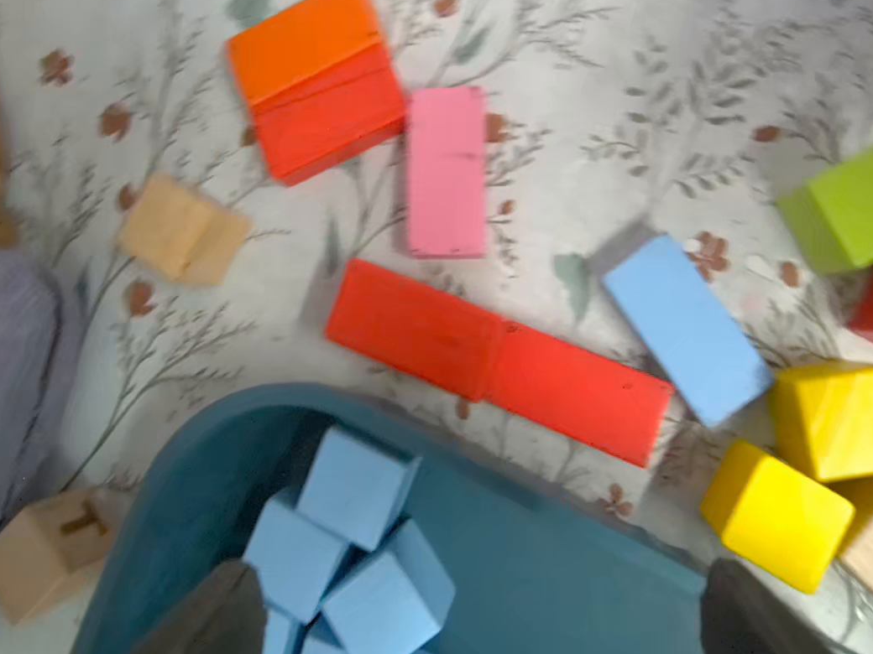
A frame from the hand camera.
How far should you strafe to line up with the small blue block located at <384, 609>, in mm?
left 35
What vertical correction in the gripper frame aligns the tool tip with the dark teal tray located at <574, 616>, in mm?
down 104
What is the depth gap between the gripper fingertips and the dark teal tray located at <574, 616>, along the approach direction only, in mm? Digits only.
64
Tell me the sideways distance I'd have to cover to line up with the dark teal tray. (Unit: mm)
right 29
